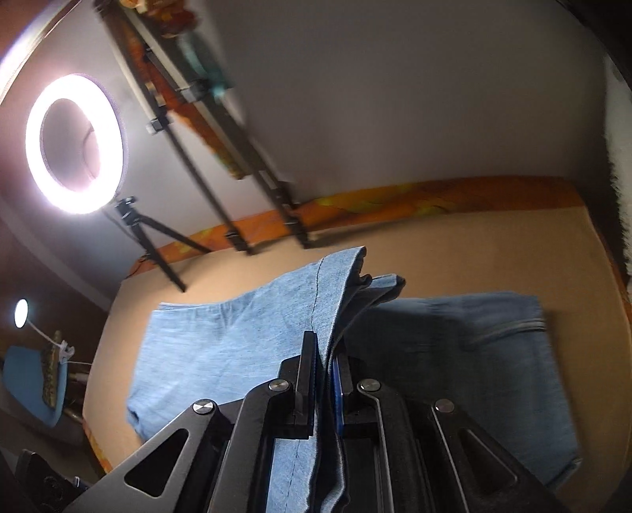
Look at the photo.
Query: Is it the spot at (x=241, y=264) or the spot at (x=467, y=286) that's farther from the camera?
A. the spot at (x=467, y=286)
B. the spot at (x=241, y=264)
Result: B
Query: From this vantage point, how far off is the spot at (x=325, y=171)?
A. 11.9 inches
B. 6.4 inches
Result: A
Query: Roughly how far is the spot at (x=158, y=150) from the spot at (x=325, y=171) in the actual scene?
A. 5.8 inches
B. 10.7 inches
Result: B
